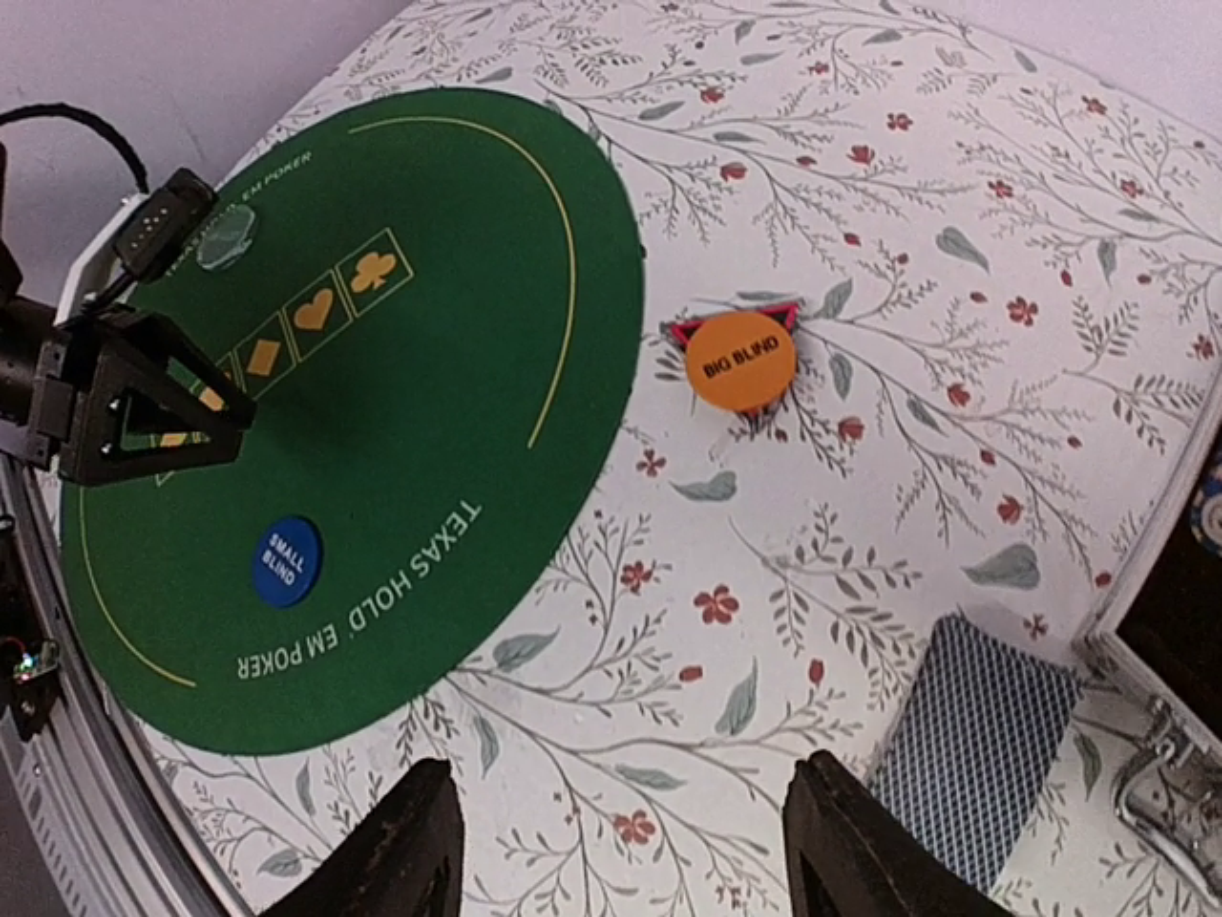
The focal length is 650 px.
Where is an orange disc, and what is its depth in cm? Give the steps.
Location: (739, 354)
Edges: (686, 362), (795, 362)
Size in pixels = 795 - 686 = 109 px
Real size ≈ 4.7 cm
Distance from the camera = focal length * real size / size in pixels = 650 * 4.7 / 109 = 28.0 cm
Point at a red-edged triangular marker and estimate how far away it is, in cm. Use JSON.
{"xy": [783, 310], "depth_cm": 28.3}
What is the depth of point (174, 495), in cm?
35.1
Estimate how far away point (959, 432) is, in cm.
25.2
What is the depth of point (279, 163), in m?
0.462
